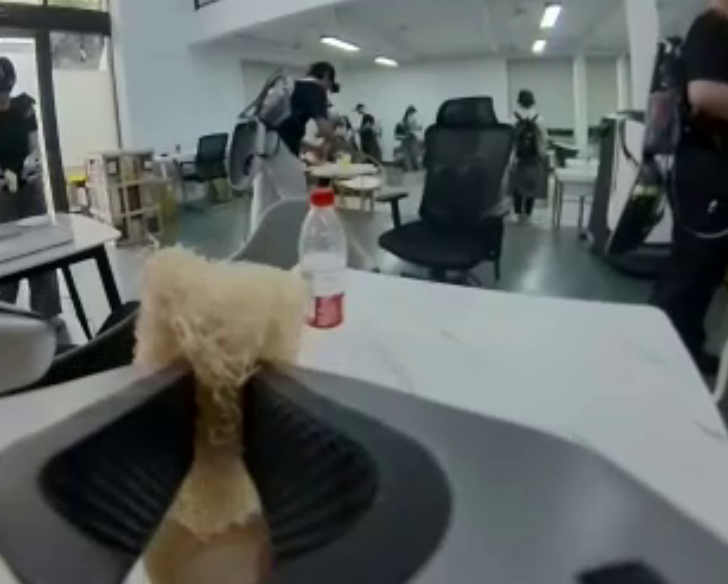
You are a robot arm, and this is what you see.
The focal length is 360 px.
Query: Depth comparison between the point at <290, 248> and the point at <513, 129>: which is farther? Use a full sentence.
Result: Comparing how far the point at <290, 248> and the point at <513, 129> are from the camera, the farther is the point at <513, 129>.
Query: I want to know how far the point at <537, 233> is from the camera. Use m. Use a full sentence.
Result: The point at <537, 233> is at a depth of 3.50 meters.
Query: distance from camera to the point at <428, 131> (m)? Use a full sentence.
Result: The point at <428, 131> lies at roughly 2.04 meters from the camera.
